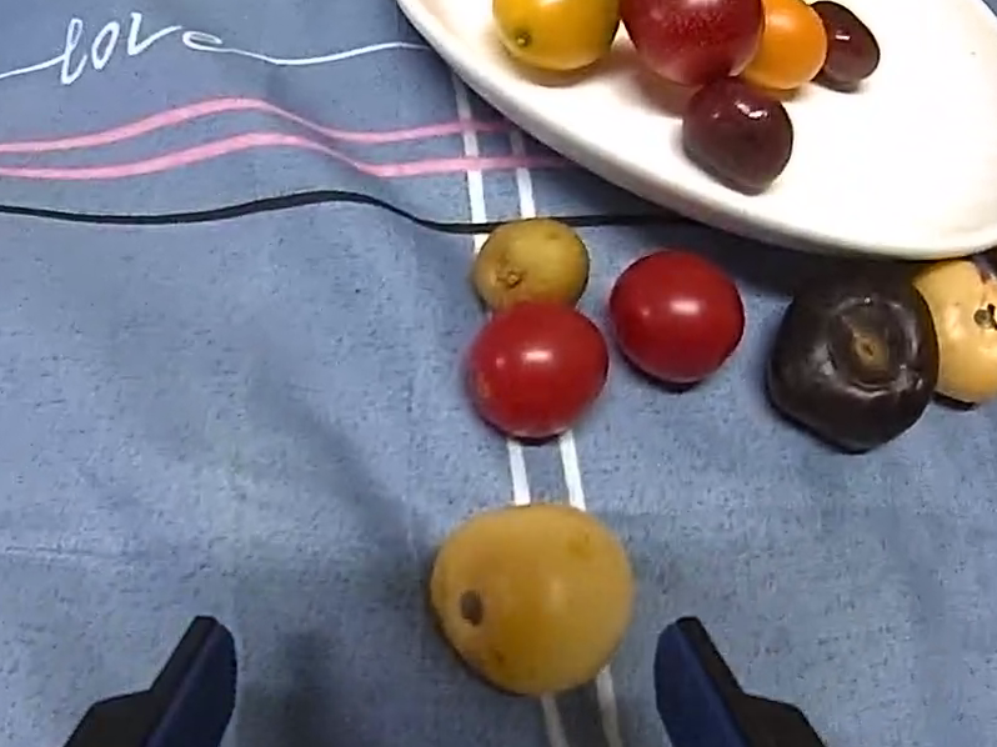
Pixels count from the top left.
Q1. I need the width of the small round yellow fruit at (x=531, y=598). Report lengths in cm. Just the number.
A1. 3.9

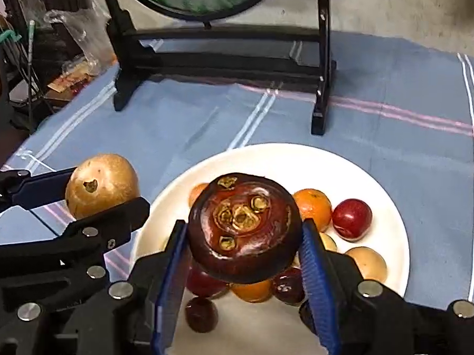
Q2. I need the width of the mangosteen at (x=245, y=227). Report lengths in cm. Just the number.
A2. 4.1

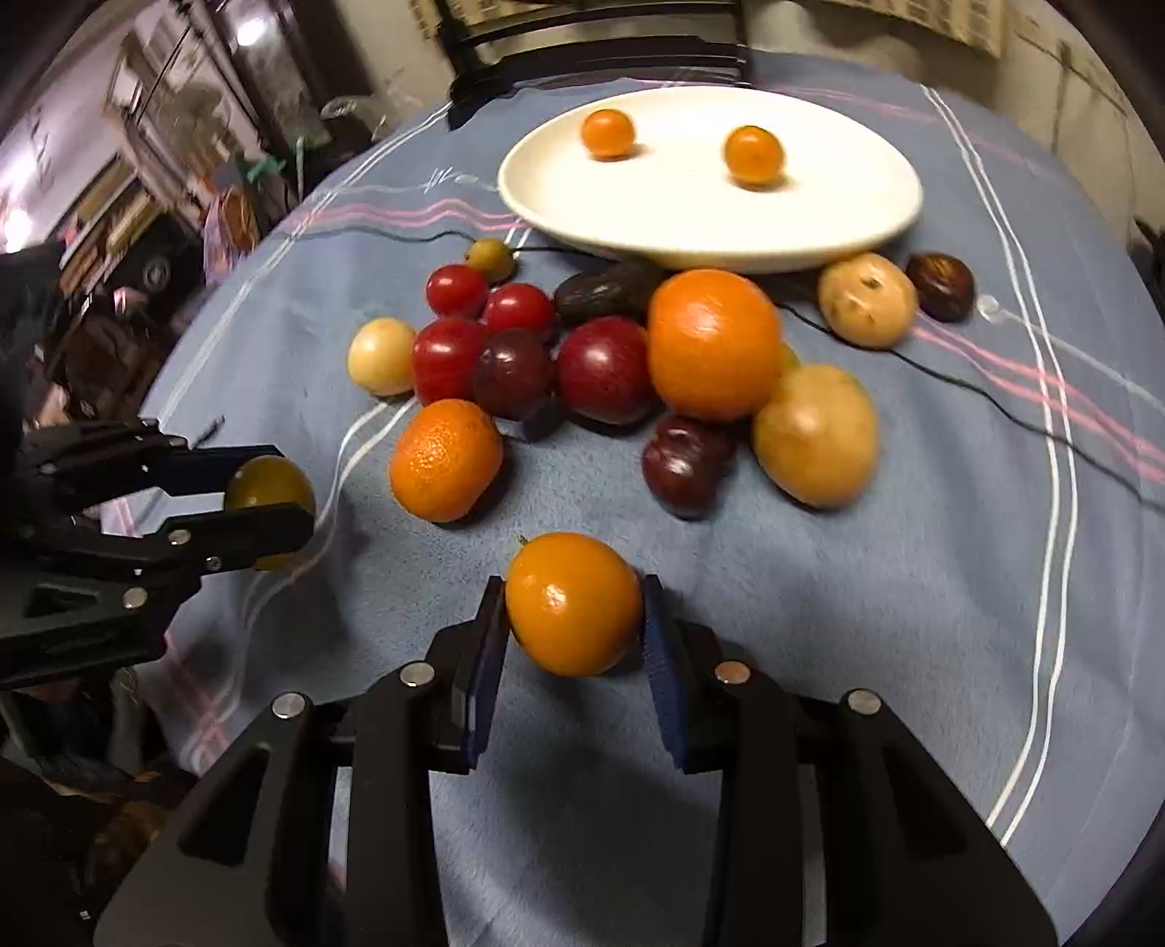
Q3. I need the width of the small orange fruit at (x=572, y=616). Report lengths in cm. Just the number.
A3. 3.4

